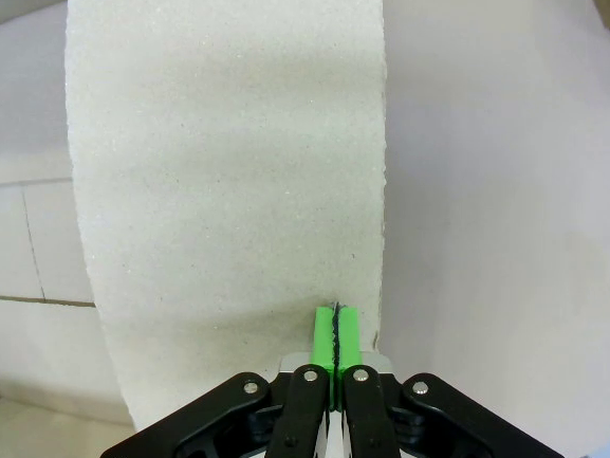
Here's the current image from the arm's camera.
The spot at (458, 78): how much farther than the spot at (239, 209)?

about 82 millimetres

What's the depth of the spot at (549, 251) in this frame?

about 240 millimetres

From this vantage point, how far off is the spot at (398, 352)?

about 260 millimetres

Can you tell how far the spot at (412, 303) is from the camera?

about 249 millimetres

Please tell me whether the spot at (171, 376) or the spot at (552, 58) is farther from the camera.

the spot at (552, 58)

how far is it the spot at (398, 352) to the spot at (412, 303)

about 41 millimetres

